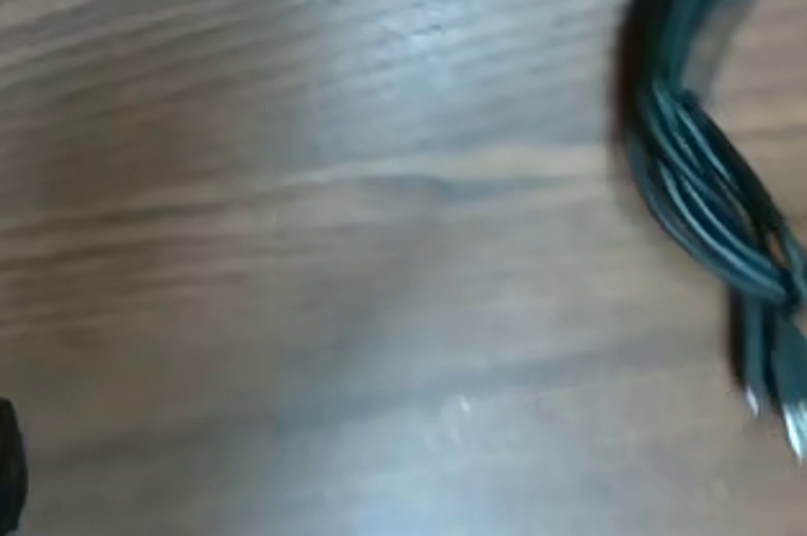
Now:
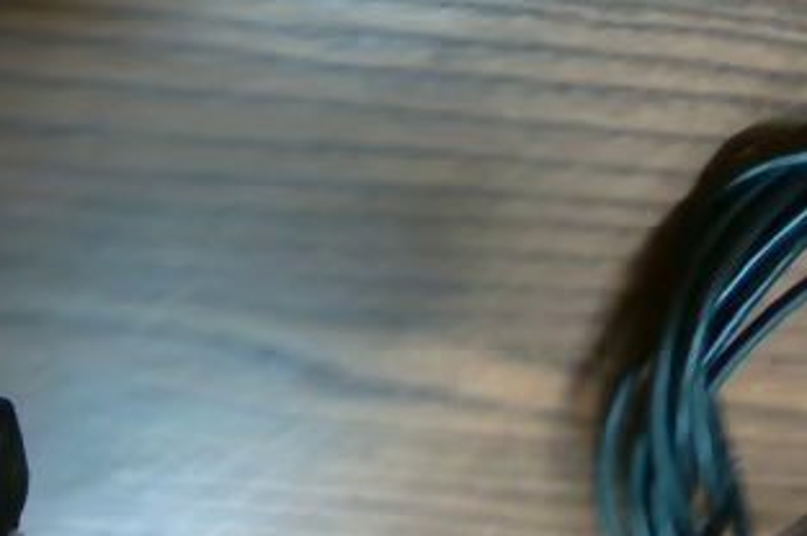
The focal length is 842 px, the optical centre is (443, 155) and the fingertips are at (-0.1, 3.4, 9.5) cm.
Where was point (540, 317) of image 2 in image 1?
[567, 109]
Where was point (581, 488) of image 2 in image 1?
[653, 225]
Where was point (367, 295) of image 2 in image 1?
[447, 128]
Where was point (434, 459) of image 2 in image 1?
[541, 230]
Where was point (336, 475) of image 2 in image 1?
[477, 256]
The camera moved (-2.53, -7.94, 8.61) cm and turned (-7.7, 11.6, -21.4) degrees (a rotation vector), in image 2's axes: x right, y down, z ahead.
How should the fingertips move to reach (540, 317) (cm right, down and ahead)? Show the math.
Same point in image 1: (567, 109)
Lens distortion: small
Corrected for the turn = (567, 109) rotated by (7.7, -11.6, 21.4) degrees = (429, 15)
Shift in y = 15 − 317 = -302 px
Pixels from centre = 15 − 155 = -140 px
Depth = (focal length × move down − pixels from centre × move ahead) / shift = (842 × (-7.94) − (-140) × 8.61) / (-302) = (-6685.48 − (-1205.4)) / (-302) = -5480.08 / (-302) = 18.1 cm
Right of the camera = (x − centre x) × depth / focal length = (540 − 443) × 18.1 / 842 = 2.1 cm
Down from the camera = (y − centre y) × depth / focal length = (317 − 155) × 18.1 / 842 = 3.5 cm
From the fingertips = (right, down, depth) − fingertips = (2.1, 3.5, 18.1) − (-0.1, 3.4, 9.5) = (2.2, 0.1, 8.6) cm
If I closed now, would that point be between the fingertips? no
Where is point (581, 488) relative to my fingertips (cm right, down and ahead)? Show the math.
Same point in image 1: (653, 225)
Lens distortion: small
Corrected for the turn = (653, 225) rotated by (7.7, -11.6, 21.4) degrees = (463, 152)
Shift in y = 152 − 488 = -336 px
Pixels from centre = 152 − 155 = -3 px
Depth = (focal length × move down − pixels from centre × move ahead) / shift = (842 × (-7.94) − (-3) × 8.61) / (-336) = (-6685.48 − (-25.83)) / (-336) = -6659.65 / (-336) = 19.8 cm
Right of the camera = (x − centre x) × depth / focal length = (581 − 443) × 19.8 / 842 = 3.2 cm
Down from the camera = (y − centre y) × depth / focal length = (488 − 155) × 19.8 / 842 = 7.8 cm
From the fingertips = (right, down, depth) − fingertips = (3.2, 7.8, 19.8) − (-0.1, 3.4, 9.5) = (3.3, 4.4, 10.3) cm
If I closed now, would that point be between the fingertips? no
